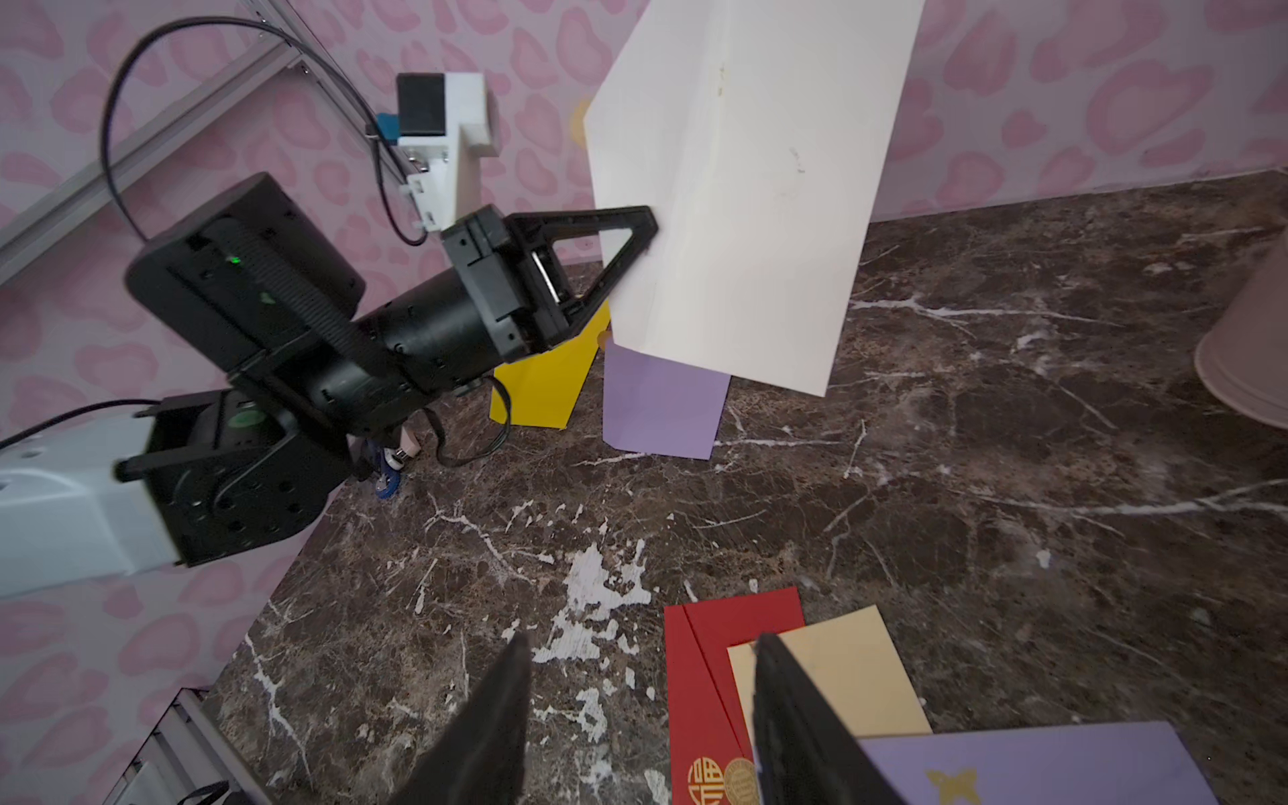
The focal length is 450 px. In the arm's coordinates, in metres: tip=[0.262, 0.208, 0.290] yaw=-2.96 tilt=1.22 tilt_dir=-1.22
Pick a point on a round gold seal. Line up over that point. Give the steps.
Round gold seal: pixel (740, 773)
Where the gripper would land: (822, 776)
Offset right in the image ~ -0.052 m
Offset up in the image ~ 0.003 m
Image right, in the arm's axes = (cos(yaw), sin(yaw)) = (cos(-2.96), sin(-2.96)) = (-0.984, -0.181)
Image up, in the arm's axes = (-sin(yaw), cos(yaw)) = (0.181, -0.984)
Move = offset right * image right + offset up * image up = -0.052 * (-0.984, -0.181) + 0.003 * (0.181, -0.984) = (0.052, 0.006) m
New position = tip + move = (0.262, 0.208) + (0.052, 0.006) = (0.314, 0.214) m
Distance to move = sqrt(0.052**2 + 0.006**2) = 0.052 m
Already lined up (within 0.02 m)? 0.052 >= 0.02, so no
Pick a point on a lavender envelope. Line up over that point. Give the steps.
Lavender envelope: pixel (1097, 764)
Where the gripper would land: (822, 776)
Offset right in the image ~ 0.142 m
Offset up in the image ~ 0.002 m
Image right, in the arm's axes = (cos(yaw), sin(yaw)) = (cos(-2.96), sin(-2.96)) = (-0.984, -0.181)
Image up, in the arm's axes = (-sin(yaw), cos(yaw)) = (0.181, -0.984)
Move = offset right * image right + offset up * image up = 0.142 * (-0.984, -0.181) + 0.002 * (0.181, -0.984) = (-0.139, -0.028) m
New position = tip + move = (0.262, 0.208) + (-0.139, -0.028) = (0.123, 0.180) m
Distance to move = sqrt((-0.139)**2 + (-0.028)**2) = 0.142 m
Already lined up (within 0.02 m)? 0.142 >= 0.02, so no
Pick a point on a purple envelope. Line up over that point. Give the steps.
Purple envelope: pixel (664, 398)
Where the gripper would land: (822, 776)
Offset right in the image ~ -0.089 m
Offset up in the image ~ 0.315 m
Image right, in the arm's axes = (cos(yaw), sin(yaw)) = (cos(-2.96), sin(-2.96)) = (-0.984, -0.181)
Image up, in the arm's axes = (-sin(yaw), cos(yaw)) = (0.181, -0.984)
Move = offset right * image right + offset up * image up = -0.089 * (-0.984, -0.181) + 0.315 * (0.181, -0.984) = (0.145, -0.294) m
New position = tip + move = (0.262, 0.208) + (0.145, -0.294) = (0.407, -0.086) m
Distance to move = sqrt(0.145**2 + (-0.294)**2) = 0.328 m
Already lined up (within 0.02 m)? 0.328 >= 0.02, so no
